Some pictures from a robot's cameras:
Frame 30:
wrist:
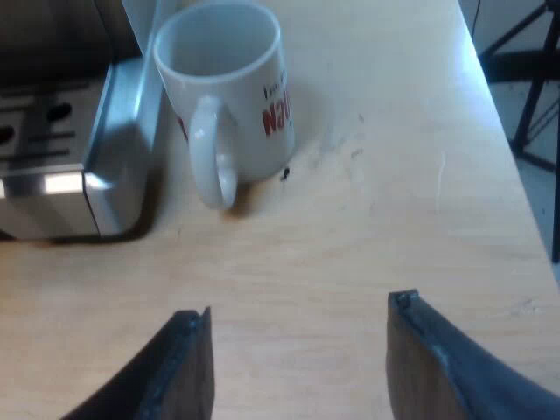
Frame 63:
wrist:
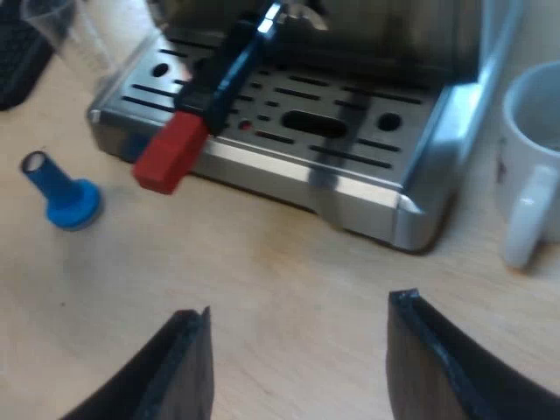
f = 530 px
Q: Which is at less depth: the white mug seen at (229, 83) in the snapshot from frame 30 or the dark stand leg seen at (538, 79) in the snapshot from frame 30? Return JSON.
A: {"value": "white mug"}
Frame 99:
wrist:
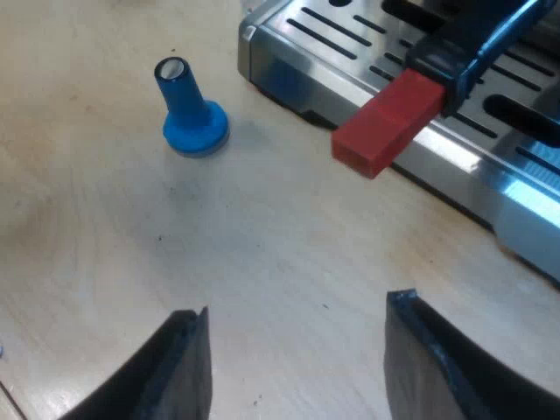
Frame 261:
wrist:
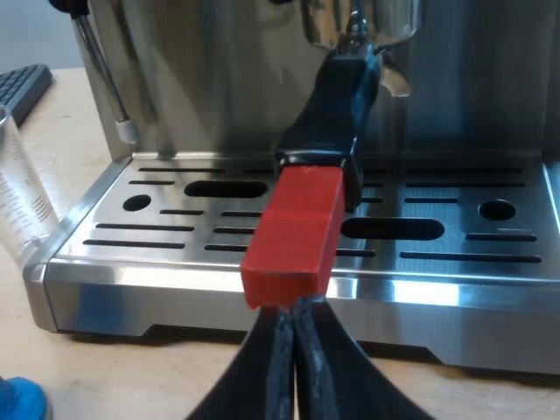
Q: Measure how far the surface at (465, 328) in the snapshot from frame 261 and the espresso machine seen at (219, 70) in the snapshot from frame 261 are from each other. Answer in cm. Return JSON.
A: {"value_cm": 21.8}
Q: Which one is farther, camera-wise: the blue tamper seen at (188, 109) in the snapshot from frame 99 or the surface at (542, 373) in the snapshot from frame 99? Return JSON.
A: {"value": "blue tamper seen at (188, 109) in the snapshot from frame 99"}
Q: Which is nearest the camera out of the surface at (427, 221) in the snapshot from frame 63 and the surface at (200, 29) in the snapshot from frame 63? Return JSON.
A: {"value": "surface at (427, 221) in the snapshot from frame 63"}
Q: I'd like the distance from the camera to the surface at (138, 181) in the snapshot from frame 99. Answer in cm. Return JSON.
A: {"value_cm": 41.5}
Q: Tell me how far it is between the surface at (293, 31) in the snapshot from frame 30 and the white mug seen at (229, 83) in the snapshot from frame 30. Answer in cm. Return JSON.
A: {"value_cm": 20.3}
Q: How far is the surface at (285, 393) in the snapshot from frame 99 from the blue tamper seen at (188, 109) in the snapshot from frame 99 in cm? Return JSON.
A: {"value_cm": 21.0}
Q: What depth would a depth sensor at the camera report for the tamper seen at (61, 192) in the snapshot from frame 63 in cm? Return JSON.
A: {"value_cm": 46.6}
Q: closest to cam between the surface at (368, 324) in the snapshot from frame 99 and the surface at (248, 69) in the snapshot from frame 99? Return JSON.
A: {"value": "surface at (368, 324) in the snapshot from frame 99"}
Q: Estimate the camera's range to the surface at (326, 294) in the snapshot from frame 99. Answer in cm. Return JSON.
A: {"value_cm": 34.9}
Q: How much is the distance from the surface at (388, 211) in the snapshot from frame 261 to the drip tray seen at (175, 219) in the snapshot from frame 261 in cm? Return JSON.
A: {"value_cm": 13.0}
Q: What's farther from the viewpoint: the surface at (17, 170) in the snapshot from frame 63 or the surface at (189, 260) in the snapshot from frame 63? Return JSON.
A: {"value": "surface at (17, 170) in the snapshot from frame 63"}
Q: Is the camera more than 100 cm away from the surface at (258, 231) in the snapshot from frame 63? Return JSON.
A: {"value": false}
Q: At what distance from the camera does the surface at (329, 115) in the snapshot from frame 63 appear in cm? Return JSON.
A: {"value_cm": 42.2}
